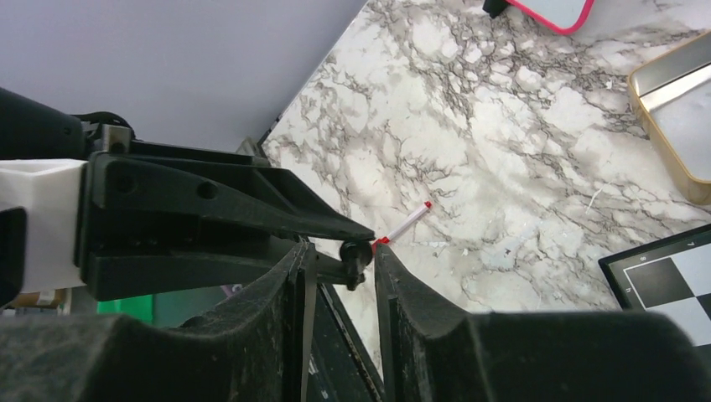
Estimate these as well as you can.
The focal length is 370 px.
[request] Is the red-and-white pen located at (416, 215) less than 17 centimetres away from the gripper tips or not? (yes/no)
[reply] no
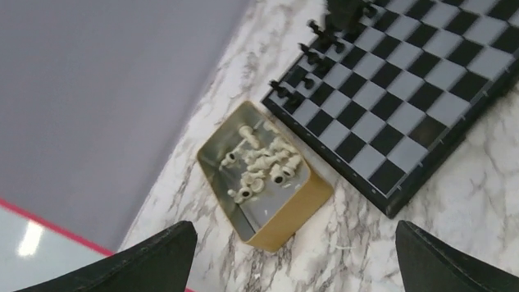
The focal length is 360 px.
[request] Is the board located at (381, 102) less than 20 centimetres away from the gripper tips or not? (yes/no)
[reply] no
